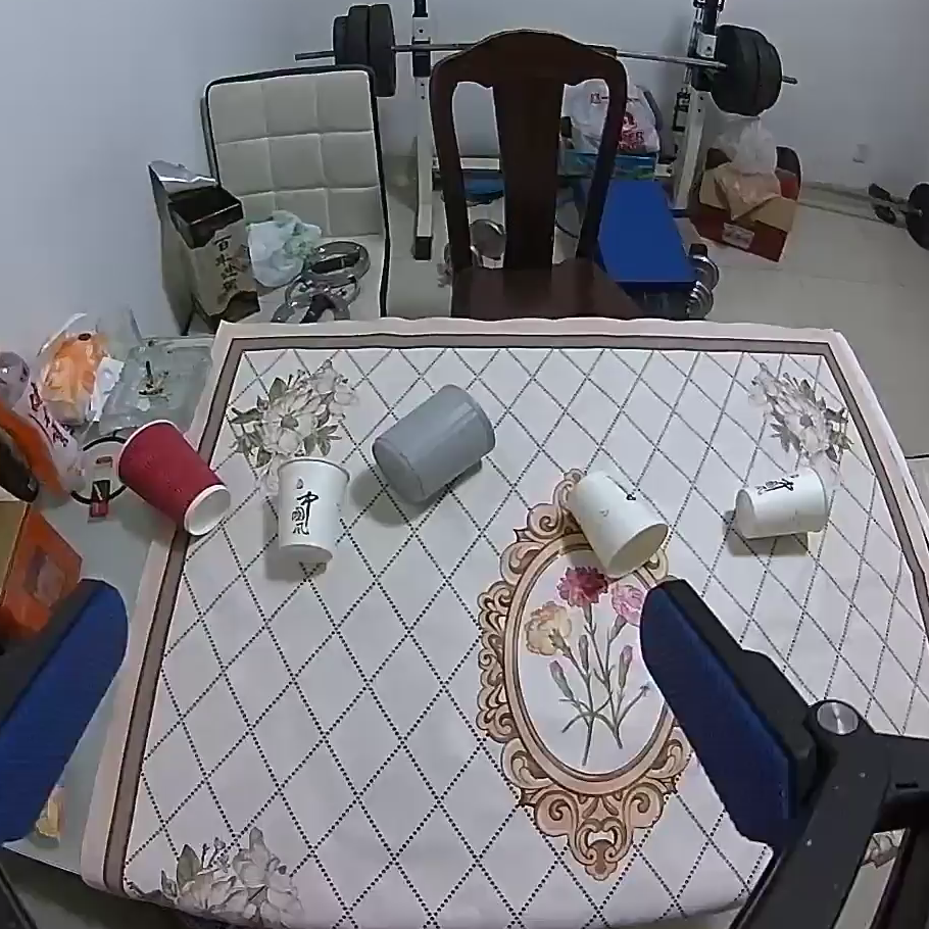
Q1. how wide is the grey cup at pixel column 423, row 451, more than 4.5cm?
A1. yep

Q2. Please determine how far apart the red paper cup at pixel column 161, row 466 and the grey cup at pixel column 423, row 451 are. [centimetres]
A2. 27.1cm

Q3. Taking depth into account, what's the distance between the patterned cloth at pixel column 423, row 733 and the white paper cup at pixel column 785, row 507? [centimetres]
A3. Around 42.2cm.

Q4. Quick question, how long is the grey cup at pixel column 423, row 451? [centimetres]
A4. Looks like 12.1cm.

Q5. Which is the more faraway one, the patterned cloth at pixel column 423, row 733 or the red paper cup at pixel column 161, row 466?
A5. The red paper cup is deeper.

